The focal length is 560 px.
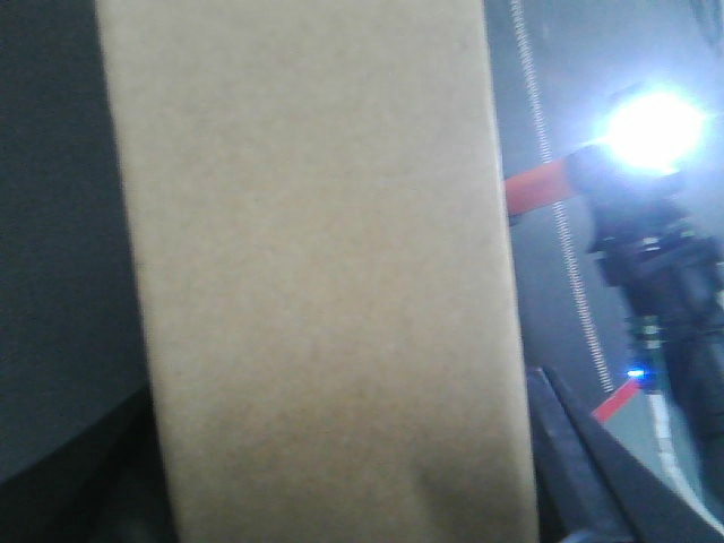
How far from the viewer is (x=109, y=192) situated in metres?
0.30

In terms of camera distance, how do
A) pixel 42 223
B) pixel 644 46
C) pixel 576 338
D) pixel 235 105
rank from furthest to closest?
1. pixel 644 46
2. pixel 576 338
3. pixel 42 223
4. pixel 235 105

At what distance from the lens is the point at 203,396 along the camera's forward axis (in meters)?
0.08

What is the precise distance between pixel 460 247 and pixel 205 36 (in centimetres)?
4.4

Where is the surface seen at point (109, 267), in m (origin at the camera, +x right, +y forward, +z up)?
(-0.126, 0.292, -0.011)

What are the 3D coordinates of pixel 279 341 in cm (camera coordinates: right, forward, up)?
(-1.0, 7.7, -1.3)

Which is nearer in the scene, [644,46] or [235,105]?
[235,105]

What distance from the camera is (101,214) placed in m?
0.29

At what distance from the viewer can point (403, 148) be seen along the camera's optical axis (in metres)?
0.08

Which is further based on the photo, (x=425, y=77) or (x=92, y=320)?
(x=92, y=320)

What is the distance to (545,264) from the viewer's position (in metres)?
0.58

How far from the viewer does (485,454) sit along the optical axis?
77mm

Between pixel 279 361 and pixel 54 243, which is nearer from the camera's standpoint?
pixel 279 361

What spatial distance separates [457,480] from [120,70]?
0.07 meters

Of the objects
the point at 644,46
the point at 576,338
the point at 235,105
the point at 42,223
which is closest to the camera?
the point at 235,105

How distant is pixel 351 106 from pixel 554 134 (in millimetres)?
622

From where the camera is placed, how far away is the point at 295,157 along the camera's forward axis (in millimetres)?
77

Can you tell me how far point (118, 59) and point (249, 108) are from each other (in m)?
0.02

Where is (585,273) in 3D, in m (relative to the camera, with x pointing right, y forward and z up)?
(0.263, 0.638, -0.031)

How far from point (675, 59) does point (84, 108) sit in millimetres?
969

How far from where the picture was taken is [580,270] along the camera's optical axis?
2.073 feet

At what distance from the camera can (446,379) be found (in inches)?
3.06

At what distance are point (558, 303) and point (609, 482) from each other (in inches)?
21.56
